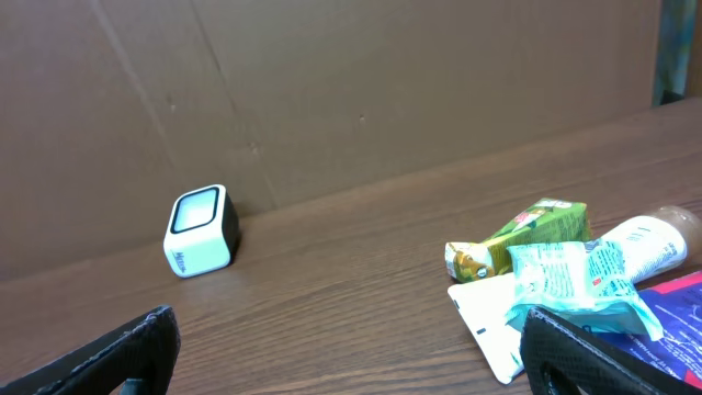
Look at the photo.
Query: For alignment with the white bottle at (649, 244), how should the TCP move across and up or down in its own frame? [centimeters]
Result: To center the white bottle at (649, 244) on the tool axis, the gripper moves 22.8 centimeters right and 7.3 centimeters down.
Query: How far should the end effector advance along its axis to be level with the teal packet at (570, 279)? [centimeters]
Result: About 11.6 centimeters along the axis.
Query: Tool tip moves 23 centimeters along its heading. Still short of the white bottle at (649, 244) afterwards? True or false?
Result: false
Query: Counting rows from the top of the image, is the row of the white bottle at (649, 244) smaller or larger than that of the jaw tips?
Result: The row number is smaller for the white bottle at (649, 244).
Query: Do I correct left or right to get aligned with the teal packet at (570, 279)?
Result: Right!
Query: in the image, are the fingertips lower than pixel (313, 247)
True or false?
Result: True.
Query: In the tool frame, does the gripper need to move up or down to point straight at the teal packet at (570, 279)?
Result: To aim directly at the teal packet at (570, 279), the end effector must shift, in its own frame, down.
